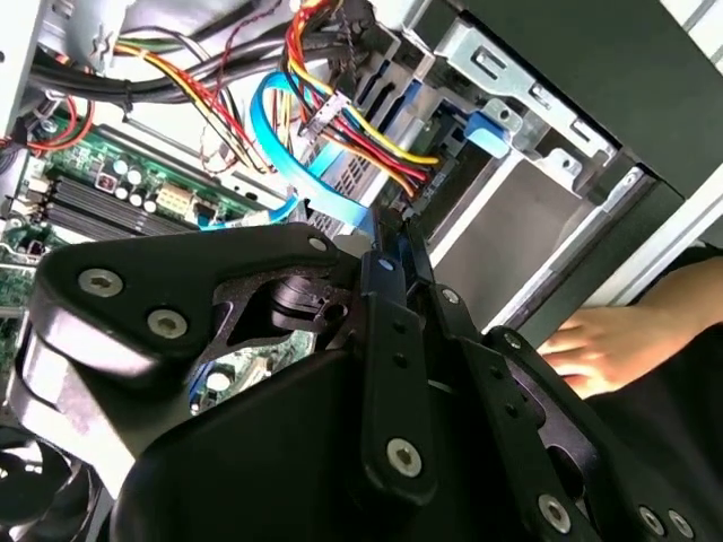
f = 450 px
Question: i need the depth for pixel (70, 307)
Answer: roughly 6 cm

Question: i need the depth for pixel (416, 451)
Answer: roughly 7 cm

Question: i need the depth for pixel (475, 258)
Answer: roughly 27 cm

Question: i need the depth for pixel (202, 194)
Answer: roughly 30 cm

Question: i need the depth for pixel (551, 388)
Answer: roughly 11 cm

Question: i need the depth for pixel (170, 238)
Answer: roughly 9 cm

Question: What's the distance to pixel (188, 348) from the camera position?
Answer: roughly 7 cm

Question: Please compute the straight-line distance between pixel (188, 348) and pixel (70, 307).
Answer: roughly 2 cm

